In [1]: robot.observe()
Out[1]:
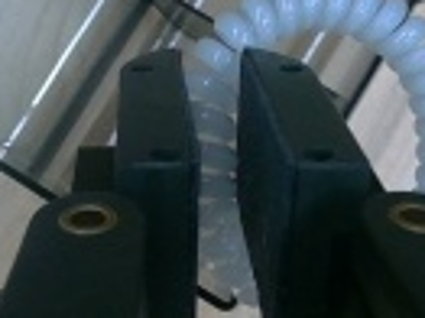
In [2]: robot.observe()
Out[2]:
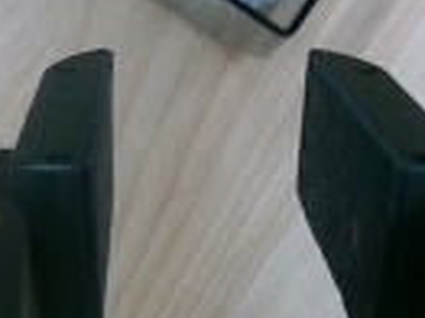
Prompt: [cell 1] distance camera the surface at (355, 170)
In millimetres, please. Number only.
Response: 83

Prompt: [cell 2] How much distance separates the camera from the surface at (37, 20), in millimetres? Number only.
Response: 202

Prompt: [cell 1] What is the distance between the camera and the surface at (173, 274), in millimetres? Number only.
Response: 86

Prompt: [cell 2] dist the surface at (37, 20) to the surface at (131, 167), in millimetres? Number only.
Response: 51

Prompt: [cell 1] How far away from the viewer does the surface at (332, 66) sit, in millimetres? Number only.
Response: 217

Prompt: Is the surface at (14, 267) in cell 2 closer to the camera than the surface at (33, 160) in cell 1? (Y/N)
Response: Y

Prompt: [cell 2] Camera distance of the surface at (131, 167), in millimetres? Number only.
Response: 202

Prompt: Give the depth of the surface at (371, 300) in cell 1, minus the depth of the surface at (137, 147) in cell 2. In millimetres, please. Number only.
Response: -126

